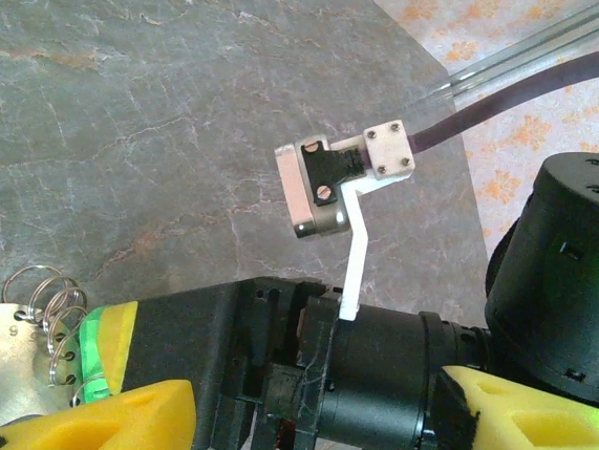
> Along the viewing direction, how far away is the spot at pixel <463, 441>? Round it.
Close to 3 inches.
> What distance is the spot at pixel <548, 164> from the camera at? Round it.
That's 5 inches.
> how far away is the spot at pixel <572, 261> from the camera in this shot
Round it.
I'd say 4 inches.
